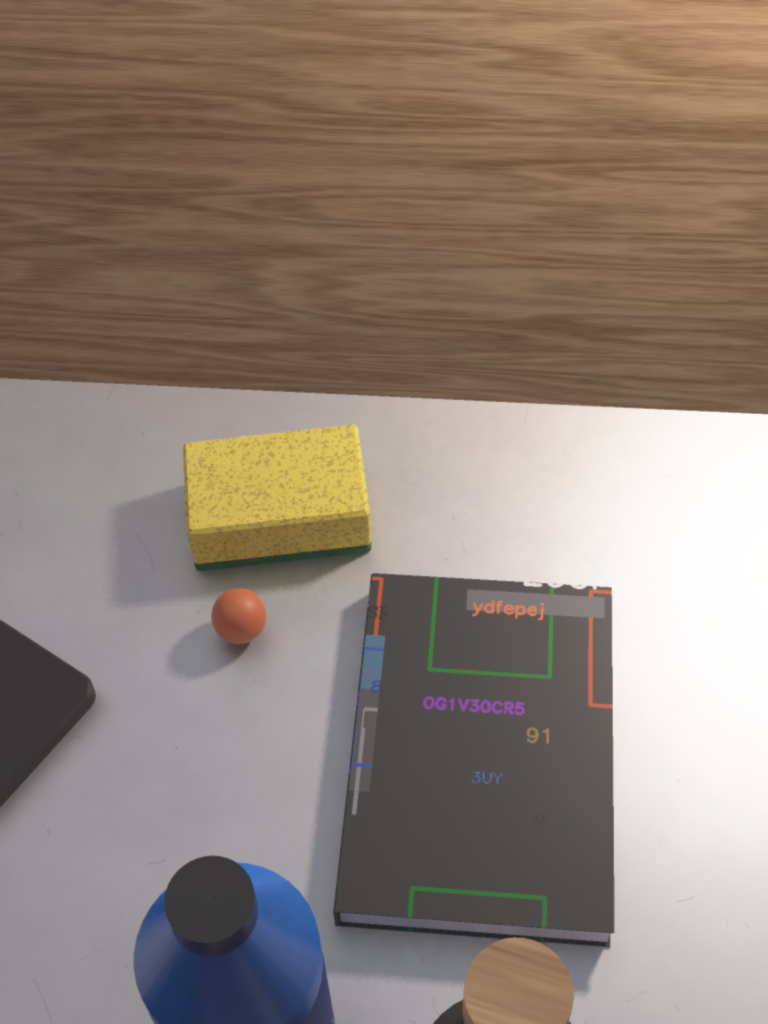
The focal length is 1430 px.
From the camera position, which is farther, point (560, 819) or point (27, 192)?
point (27, 192)

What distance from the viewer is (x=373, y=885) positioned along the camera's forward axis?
0.63 metres

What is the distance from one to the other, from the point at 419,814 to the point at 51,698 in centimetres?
19.0

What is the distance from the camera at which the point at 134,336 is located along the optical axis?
1164 mm

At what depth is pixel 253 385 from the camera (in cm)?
120.1

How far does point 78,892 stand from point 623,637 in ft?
0.96

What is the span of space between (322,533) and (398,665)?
86mm

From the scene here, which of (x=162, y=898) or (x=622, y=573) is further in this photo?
(x=622, y=573)

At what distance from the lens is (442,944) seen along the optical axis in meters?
0.63

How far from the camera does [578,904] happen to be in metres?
0.62

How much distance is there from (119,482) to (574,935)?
0.35m

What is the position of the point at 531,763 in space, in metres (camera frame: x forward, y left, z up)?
(0.663, -0.068, -0.117)

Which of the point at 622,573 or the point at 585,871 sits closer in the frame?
the point at 585,871

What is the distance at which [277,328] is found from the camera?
114.2 cm

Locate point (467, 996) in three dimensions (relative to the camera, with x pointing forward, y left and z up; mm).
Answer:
(390, -23, -132)

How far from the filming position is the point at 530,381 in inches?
45.96

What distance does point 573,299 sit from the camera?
1.09 meters
